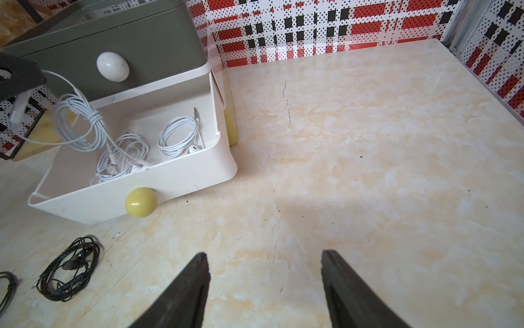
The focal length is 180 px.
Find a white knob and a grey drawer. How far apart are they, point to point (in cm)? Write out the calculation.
White knob: at (112, 66), depth ~ 20.2 cm
Grey drawer: at (158, 42), depth ~ 21.4 cm
Offset in the image plane ~ 5.4 cm
Depth offset = 21.4 - 20.2 = 1.2 cm
Total distance = sqrt(offset in the image plane**2 + depth offset**2) = sqrt(5.4**2 + 1.2**2) = 5.5 cm
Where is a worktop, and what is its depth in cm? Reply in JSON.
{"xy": [368, 170], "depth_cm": 27.8}
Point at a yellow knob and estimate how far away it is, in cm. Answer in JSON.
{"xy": [140, 202], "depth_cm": 18.3}
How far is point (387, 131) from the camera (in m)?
0.312
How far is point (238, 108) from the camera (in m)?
0.427
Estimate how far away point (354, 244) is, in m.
0.225
